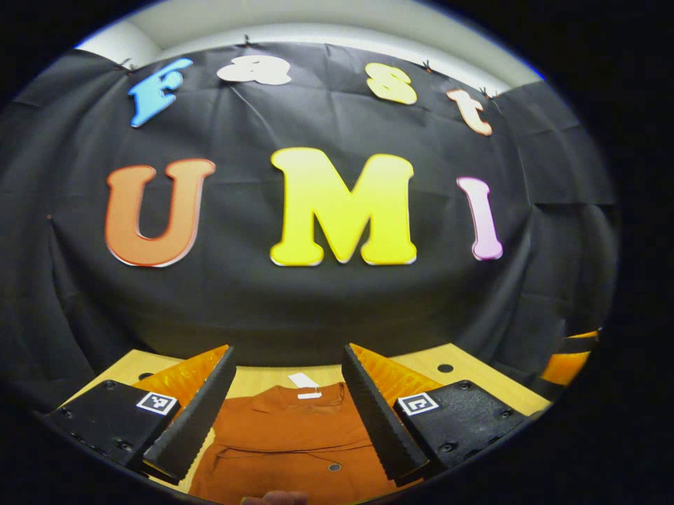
Say which is nearer to the lens: pixel (419, 232) or pixel (199, 189).
Pixel (199, 189)

Need depth of pixel (222, 154) from the camera. I need it in inches.
17.7 inches

depth of pixel (230, 416)
I need it in inches.
12.3 inches

